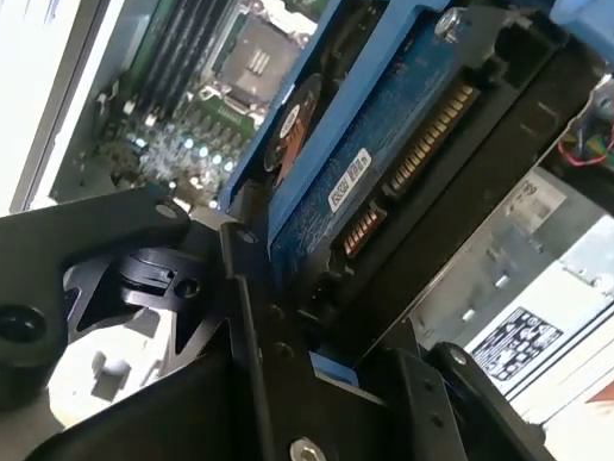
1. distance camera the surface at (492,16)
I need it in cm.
8.6 cm
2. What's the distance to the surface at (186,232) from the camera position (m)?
0.104 m
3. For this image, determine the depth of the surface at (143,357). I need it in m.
0.566 m
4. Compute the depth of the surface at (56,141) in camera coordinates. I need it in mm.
278 mm
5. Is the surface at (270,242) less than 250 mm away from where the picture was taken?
yes
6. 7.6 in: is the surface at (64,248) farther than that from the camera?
no
